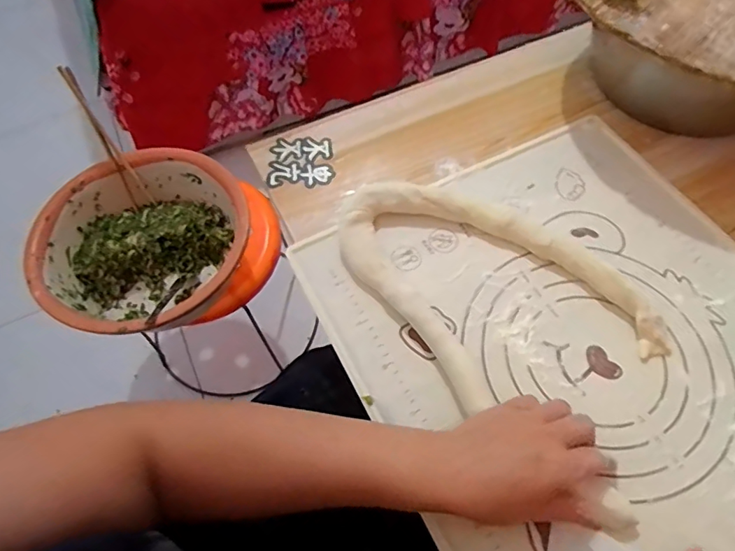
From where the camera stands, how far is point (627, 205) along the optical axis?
525mm

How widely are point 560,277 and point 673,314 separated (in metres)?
0.104

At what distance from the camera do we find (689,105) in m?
0.544

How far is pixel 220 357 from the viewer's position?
39.94 inches

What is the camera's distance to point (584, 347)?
44.9 centimetres

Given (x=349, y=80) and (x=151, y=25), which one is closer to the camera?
(x=151, y=25)

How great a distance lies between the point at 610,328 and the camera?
18.01 inches

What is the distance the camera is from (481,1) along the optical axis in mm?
1222

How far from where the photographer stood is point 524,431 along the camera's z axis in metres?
0.354

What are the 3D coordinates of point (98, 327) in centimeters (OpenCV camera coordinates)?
(-32.8, 6.4, 60.5)

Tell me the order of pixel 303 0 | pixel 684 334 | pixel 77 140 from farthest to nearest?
1. pixel 77 140
2. pixel 303 0
3. pixel 684 334

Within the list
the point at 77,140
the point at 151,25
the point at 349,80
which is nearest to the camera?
the point at 151,25

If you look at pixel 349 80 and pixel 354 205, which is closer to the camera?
pixel 354 205

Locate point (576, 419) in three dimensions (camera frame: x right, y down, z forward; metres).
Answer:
(0.158, 0.108, 0.374)

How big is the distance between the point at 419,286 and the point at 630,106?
1.157 feet

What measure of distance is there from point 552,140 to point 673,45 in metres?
0.144

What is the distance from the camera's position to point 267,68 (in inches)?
43.64

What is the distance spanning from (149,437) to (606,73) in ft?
2.022

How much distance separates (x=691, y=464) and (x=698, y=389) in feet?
0.220

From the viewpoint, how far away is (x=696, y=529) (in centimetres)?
37.3

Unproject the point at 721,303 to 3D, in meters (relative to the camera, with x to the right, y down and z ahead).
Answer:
(0.331, 0.026, 0.465)

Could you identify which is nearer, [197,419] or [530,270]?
[197,419]

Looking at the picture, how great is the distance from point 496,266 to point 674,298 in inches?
6.56
